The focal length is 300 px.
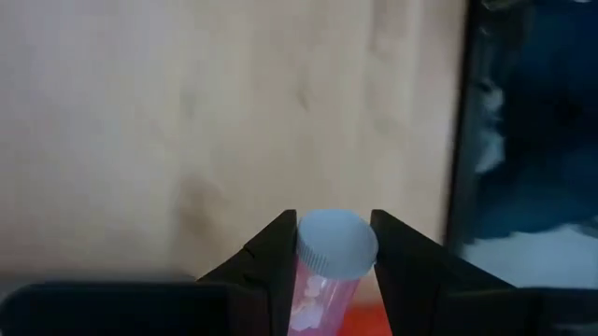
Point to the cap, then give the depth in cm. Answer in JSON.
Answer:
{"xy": [338, 243], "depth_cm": 9.0}

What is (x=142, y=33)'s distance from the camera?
0.227m

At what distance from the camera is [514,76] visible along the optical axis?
35.9cm

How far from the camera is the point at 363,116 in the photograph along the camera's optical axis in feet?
0.959

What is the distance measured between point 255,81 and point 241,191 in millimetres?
94

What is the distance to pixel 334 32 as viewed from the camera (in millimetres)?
280

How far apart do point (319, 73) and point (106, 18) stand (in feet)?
0.558

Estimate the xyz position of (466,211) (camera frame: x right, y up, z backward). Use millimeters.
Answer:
(187, -46, -341)

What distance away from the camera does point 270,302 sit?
0.205 ft

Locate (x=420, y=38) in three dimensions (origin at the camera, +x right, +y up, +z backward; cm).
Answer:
(12.3, 13.8, -31.3)

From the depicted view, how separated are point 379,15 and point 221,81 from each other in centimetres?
17.0

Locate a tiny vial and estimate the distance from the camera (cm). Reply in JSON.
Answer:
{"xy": [326, 257], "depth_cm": 8.6}

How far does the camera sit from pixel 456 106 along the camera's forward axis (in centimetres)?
33.2

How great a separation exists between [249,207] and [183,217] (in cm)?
5.3

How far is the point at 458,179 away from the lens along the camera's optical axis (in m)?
0.335

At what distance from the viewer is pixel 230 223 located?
252 millimetres
